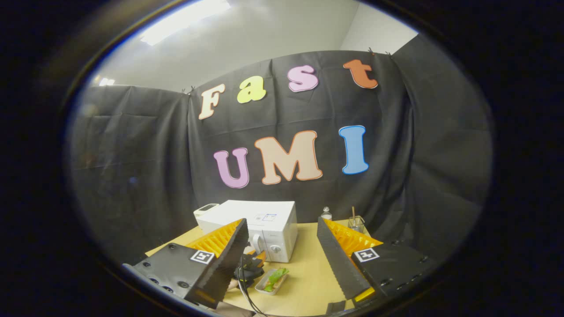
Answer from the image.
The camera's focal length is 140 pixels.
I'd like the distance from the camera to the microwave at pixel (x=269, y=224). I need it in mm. 482
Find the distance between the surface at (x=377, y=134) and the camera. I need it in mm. 664
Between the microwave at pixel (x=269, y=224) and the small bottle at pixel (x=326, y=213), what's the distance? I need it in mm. 345
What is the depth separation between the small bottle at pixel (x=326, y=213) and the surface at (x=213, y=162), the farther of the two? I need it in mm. 308
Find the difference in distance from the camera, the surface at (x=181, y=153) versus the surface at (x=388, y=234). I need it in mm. 276
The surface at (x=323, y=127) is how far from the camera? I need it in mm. 750
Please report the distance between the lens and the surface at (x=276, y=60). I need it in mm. 773
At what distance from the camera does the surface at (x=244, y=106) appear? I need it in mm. 865
